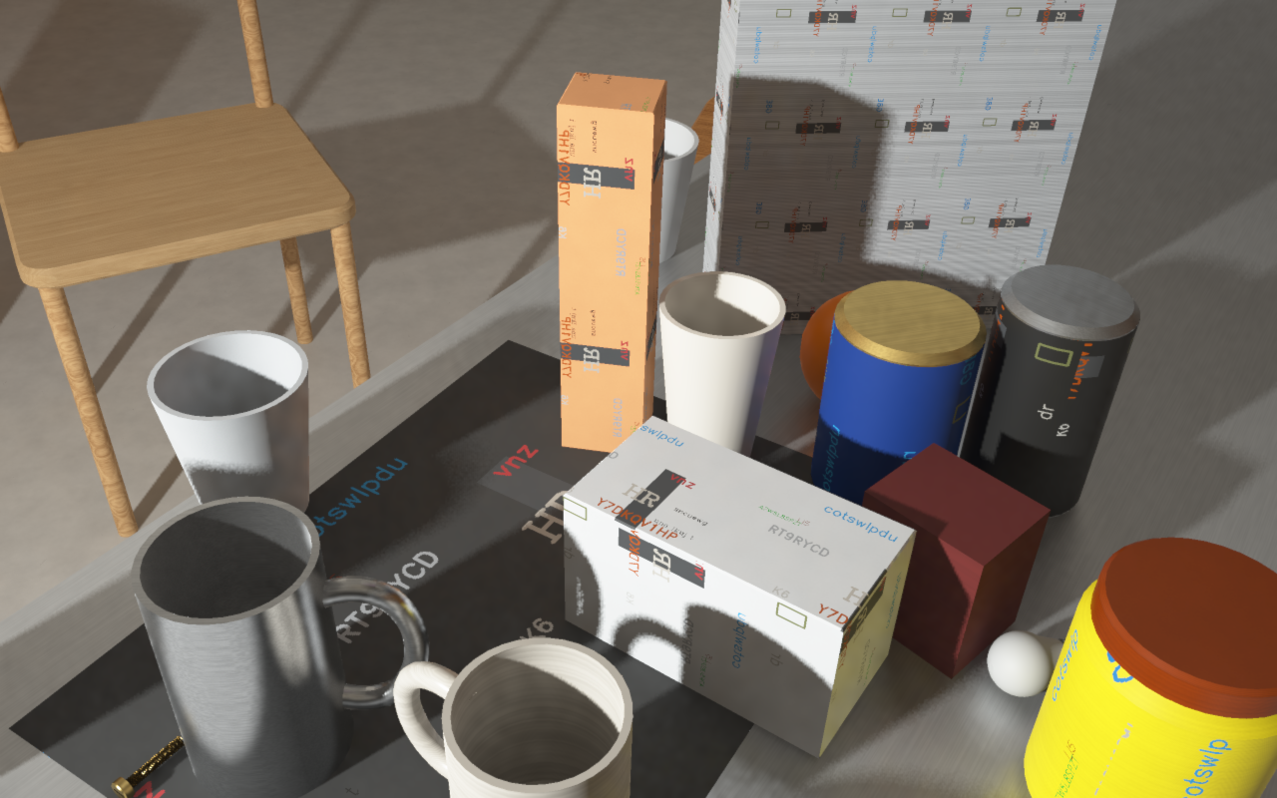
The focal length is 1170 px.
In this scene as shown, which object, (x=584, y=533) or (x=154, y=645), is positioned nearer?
(x=154, y=645)

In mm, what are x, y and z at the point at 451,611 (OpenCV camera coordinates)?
(-89, 102, 558)

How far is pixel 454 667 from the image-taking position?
0.531 m

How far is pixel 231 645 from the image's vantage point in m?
0.415

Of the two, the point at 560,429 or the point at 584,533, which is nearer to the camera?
the point at 584,533

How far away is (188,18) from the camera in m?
3.514

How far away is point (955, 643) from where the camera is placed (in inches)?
20.58

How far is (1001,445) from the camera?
1.967ft

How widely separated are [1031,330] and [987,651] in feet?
0.502

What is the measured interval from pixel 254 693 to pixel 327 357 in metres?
1.759

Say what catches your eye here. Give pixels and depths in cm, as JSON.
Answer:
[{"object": "mug", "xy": [525, 722], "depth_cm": 45.6}, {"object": "block", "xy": [958, 555], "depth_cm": 49.9}]

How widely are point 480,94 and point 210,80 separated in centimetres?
73.0

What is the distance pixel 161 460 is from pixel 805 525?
1.627m

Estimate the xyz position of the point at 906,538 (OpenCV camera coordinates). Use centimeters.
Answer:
(11.2, 5.8, 49.1)

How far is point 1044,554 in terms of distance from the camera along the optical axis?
60.1cm

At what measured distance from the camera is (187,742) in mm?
462

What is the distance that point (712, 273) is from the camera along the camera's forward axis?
2.055ft

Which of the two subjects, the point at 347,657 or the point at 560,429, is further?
the point at 560,429
